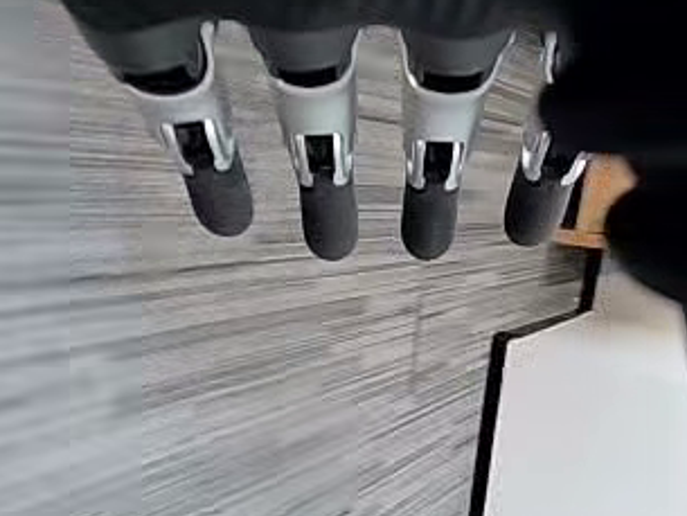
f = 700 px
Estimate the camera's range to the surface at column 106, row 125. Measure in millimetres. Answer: about 675 mm
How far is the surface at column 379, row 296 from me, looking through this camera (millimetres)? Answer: about 1019 mm
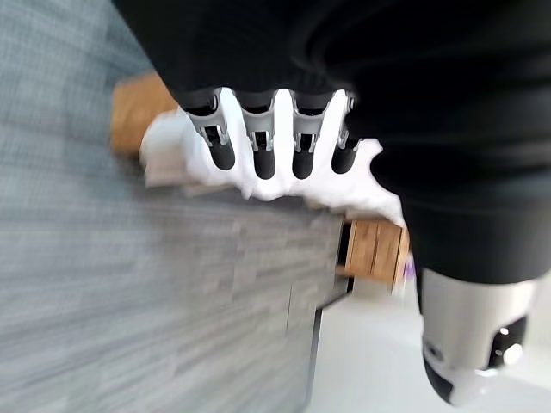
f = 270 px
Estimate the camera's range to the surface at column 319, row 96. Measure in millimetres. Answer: about 114 mm
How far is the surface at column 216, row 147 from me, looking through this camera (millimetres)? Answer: about 151 mm
